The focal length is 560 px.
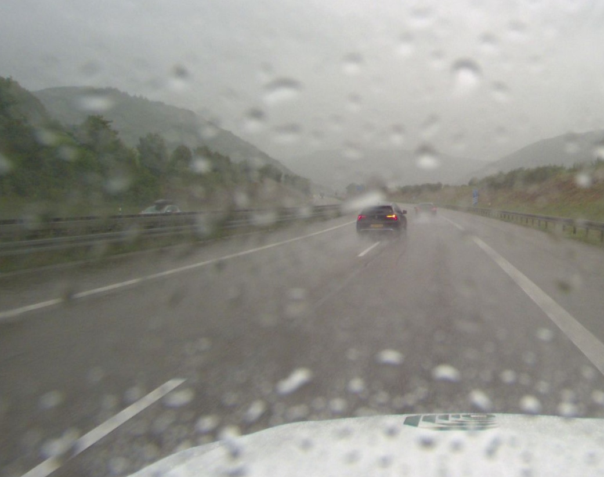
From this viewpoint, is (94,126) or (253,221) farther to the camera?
(94,126)

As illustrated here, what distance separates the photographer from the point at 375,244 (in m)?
21.8

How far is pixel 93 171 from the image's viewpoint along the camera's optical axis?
65.4m

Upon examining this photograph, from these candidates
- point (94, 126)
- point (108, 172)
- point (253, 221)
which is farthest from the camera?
point (94, 126)

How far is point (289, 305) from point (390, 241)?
13601 millimetres

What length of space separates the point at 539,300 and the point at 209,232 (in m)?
20.7

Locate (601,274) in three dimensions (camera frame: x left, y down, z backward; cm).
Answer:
(-590, 75, -1010)

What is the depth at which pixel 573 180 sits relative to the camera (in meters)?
51.5

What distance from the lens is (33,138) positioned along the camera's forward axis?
187ft

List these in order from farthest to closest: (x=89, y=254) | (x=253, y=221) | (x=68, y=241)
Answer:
(x=253, y=221) > (x=89, y=254) > (x=68, y=241)

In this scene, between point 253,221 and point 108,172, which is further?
point 108,172

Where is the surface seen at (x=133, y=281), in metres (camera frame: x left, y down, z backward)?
(3.27, 0.85, -13.14)

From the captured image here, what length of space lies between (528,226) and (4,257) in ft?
81.1

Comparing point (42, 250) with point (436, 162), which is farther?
point (436, 162)

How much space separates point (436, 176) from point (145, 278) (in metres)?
65.3

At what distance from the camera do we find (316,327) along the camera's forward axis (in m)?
7.06

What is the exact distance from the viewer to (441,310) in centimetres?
769

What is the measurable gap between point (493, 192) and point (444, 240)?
9.26 meters

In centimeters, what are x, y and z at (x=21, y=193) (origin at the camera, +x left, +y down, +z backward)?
(2226, -394, -5449)

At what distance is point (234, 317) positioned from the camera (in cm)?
829

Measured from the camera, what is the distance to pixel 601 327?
228 inches

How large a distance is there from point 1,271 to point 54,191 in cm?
4427

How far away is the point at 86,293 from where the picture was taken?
37.9 ft
